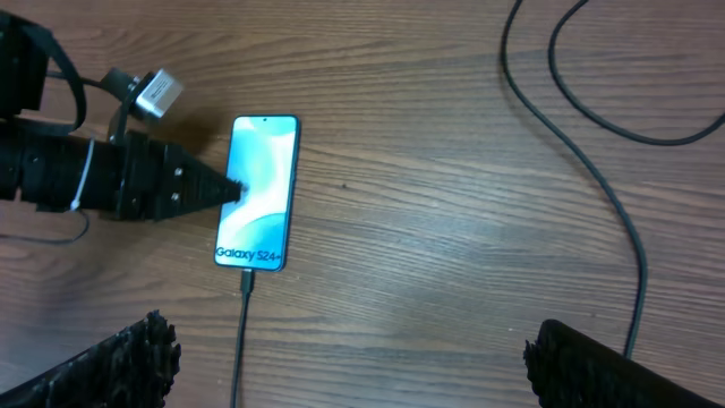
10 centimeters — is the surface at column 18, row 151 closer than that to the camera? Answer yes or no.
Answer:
No.
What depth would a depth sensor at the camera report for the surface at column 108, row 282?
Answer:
Depth: 39.7 centimeters.
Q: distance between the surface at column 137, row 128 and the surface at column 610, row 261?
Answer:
Around 50.0 centimeters, point to point.
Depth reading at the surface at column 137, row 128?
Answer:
42.3 centimeters from the camera.
